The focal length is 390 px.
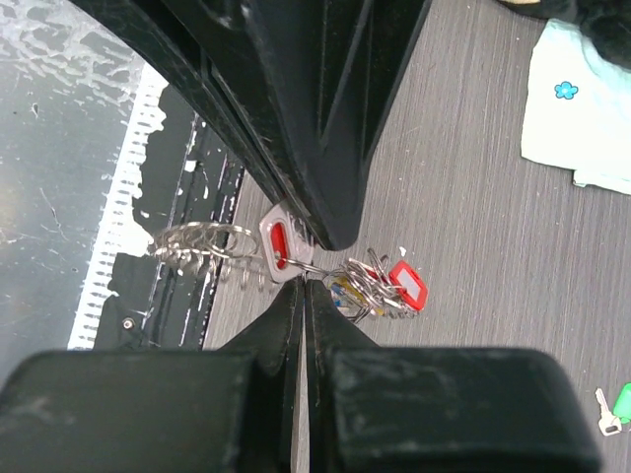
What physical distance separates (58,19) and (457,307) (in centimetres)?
54.0

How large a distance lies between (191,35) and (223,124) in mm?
22

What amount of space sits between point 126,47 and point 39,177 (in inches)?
6.56

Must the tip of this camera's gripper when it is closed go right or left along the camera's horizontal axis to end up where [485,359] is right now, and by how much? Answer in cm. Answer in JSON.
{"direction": "right", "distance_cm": 1.8}

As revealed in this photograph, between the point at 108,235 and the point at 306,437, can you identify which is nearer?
the point at 306,437

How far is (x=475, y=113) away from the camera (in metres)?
0.46

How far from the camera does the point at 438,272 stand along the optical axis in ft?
1.44

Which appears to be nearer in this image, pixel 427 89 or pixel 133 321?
pixel 133 321

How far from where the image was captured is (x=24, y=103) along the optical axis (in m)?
0.40

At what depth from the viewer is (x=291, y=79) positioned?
0.08m

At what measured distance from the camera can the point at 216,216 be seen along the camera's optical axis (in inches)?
16.36

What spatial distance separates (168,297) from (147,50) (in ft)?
1.15

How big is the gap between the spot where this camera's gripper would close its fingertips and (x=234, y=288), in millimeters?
276

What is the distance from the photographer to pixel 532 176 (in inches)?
18.25

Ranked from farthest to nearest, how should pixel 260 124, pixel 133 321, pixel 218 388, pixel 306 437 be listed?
pixel 133 321 → pixel 306 437 → pixel 260 124 → pixel 218 388

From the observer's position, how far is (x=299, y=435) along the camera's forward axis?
0.339ft

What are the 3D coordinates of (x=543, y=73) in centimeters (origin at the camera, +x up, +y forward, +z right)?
(20.7, 47.4, 28.9)

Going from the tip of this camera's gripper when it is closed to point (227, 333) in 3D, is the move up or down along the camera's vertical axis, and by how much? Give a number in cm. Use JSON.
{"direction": "down", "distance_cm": 7.9}

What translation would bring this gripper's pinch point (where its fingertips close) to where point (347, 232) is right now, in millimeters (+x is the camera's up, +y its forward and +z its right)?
(21, -27, 14)

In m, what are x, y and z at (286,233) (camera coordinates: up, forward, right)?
(0.002, 0.112, -0.007)

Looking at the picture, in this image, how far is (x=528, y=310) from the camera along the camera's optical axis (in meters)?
0.45

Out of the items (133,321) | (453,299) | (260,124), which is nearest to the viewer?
(260,124)

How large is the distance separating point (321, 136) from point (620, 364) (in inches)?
21.24

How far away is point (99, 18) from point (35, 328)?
0.40 meters

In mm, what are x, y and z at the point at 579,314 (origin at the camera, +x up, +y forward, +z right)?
(-88, 455, 320)

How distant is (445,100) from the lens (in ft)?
1.51

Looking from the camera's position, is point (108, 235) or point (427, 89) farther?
point (427, 89)
